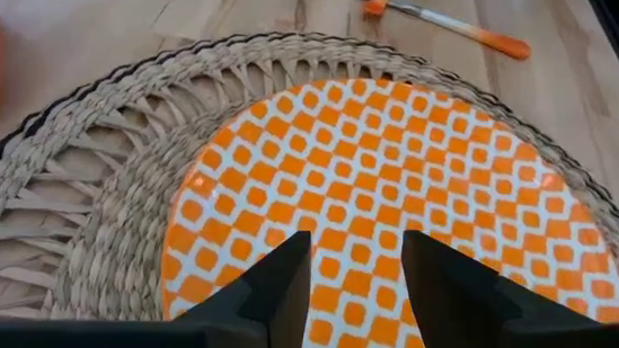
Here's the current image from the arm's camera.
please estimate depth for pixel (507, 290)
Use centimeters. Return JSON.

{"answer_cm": 6.6}

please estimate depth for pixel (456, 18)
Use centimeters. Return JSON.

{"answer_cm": 33.9}

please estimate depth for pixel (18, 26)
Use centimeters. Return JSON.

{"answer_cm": 25.3}

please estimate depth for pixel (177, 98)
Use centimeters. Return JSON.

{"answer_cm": 23.3}

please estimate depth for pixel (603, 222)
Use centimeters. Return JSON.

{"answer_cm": 21.6}

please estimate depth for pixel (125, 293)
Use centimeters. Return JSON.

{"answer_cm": 16.0}

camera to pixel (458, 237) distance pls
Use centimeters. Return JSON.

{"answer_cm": 18.7}

